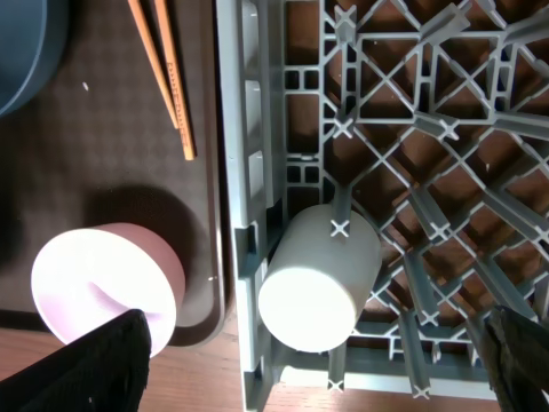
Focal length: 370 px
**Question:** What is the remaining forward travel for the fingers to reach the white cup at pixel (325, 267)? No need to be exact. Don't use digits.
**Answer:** Ten centimetres

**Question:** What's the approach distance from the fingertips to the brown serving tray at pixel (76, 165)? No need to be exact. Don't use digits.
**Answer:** Twenty-two centimetres

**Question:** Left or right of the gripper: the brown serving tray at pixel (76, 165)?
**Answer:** Left

